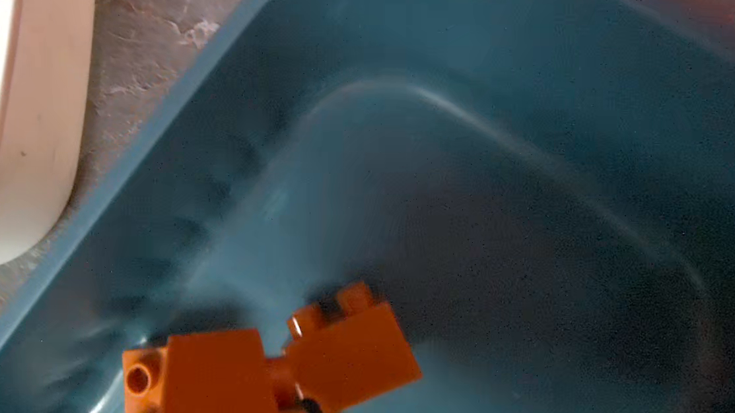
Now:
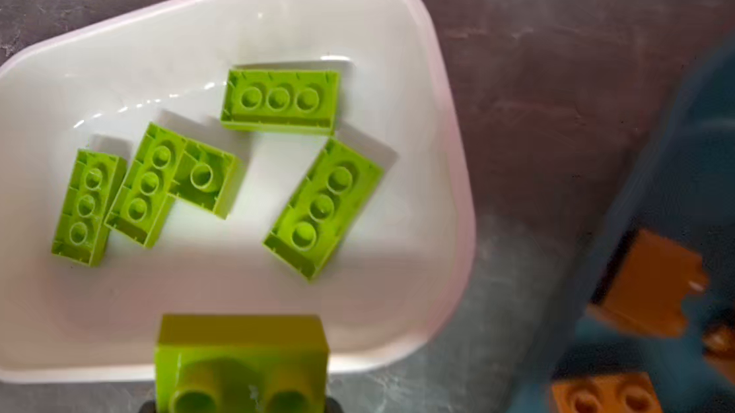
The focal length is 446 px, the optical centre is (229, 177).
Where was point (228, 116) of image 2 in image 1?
out of view
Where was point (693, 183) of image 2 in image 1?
[351, 153]
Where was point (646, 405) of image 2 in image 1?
hidden
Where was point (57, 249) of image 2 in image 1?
out of view
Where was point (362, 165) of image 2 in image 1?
hidden
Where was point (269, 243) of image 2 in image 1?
out of view
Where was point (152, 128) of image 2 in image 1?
out of view
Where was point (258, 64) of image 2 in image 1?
out of view
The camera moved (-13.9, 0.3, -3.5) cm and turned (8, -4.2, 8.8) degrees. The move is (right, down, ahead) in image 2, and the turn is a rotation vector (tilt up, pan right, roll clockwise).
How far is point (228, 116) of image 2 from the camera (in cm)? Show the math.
Match in image 1: out of view, so can't triangulate
Estimated depth ≈ 25.5 cm
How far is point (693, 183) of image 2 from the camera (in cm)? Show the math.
Match in image 1: (351, 153)
Lens distortion: small
Without the rotation = (351, 153) rotated by (-8, 4.2, -8.8) degrees = (386, 194)
Parallax in x = 386 - 693 = -307 px
Pixels from centre = 386 - 229 = 157 px
Depth = (focal length * move right - pixels from centre * move ahead) / parallax = (446 * (-13.9) - 157 * (-3.5)) / (-307) = (-6199.4 - (-549.5)) / (-307) = -5649.9 / (-307) = 18.4 cm
